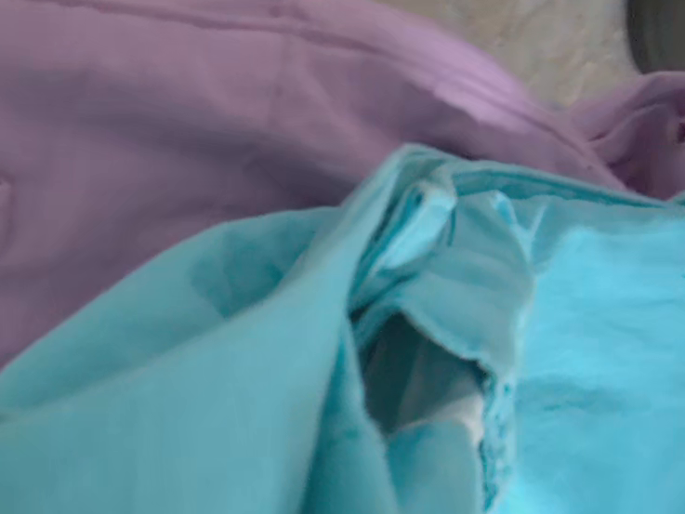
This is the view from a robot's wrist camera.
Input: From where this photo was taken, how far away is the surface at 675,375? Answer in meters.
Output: I'd say 0.207m.
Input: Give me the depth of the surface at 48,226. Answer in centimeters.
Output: Roughly 11.1cm.
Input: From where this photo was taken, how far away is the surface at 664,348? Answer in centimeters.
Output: Roughly 20.0cm from the viewpoint.
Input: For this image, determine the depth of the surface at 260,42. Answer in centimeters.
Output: It's roughly 12.5cm from the lens.
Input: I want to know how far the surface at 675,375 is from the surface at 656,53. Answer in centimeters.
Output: Somewhere around 31.9cm.
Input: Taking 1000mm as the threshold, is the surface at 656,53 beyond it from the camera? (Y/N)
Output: N
